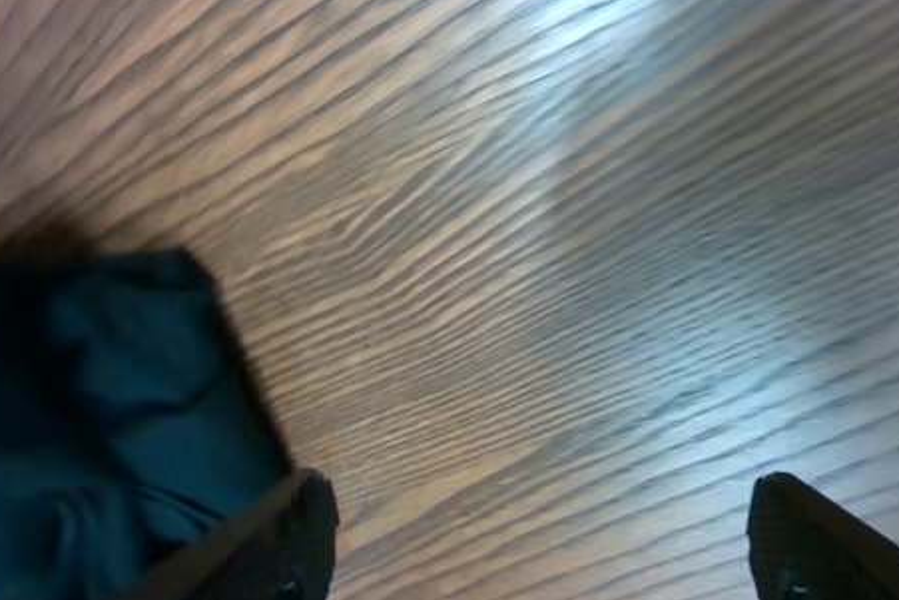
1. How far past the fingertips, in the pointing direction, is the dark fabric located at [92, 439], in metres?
Projected onto the approach axis, the distance from the fingertips to the dark fabric located at [92, 439] comes to 0.098 metres.
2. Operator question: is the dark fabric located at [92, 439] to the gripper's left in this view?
yes
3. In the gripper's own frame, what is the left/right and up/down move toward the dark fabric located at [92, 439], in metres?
To center the dark fabric located at [92, 439] on the tool axis, the gripper moves 0.150 metres to the left and 0.070 metres down.
